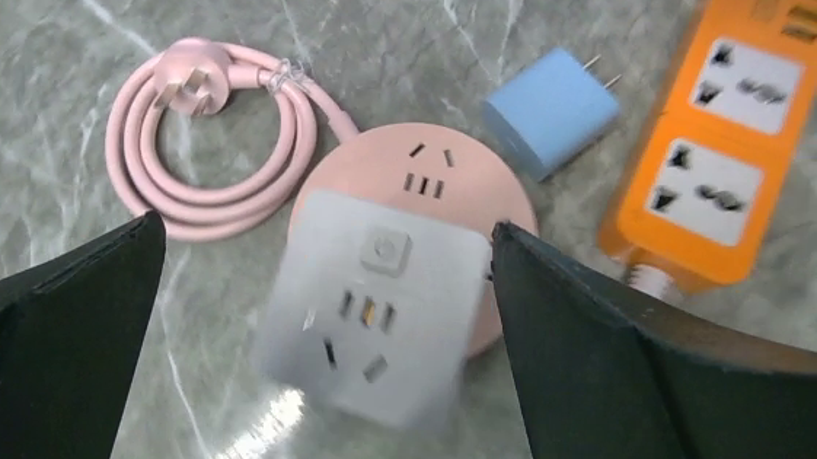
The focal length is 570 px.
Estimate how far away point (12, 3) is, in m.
0.34
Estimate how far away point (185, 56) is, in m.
0.27
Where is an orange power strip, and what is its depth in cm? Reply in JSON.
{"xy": [692, 206], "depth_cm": 21.5}
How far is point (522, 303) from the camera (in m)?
0.12
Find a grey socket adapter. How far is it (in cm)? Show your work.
Position in the image: (366, 328)
Edges: (343, 409), (403, 211)
Size in pixels = √((403 − 343)² + (409 − 211)²) = 207 px
Physical size ≈ 5.9 cm
Depth = focal length × physical size ÷ size in pixels = 570 × 5.9 ÷ 207 = 16.2 cm
